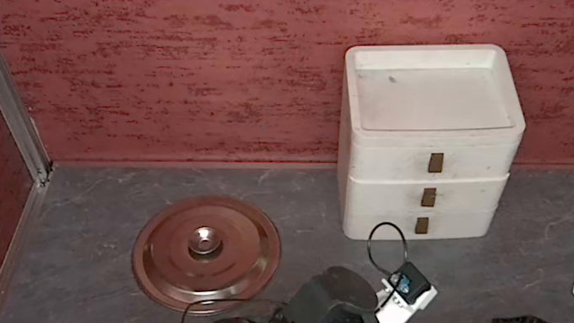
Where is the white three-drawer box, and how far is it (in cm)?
(431, 137), 93.5 cm
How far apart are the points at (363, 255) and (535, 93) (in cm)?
44.0
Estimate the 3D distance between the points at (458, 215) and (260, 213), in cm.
36.5
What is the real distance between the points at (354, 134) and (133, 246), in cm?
45.6
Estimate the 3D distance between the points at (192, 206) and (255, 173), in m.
0.143
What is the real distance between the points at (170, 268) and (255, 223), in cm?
18.2
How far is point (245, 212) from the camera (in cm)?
115.4
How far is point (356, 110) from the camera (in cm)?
95.9
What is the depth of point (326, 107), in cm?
115.2
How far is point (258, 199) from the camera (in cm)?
118.5
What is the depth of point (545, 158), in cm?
126.5
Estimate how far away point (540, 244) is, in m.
1.117
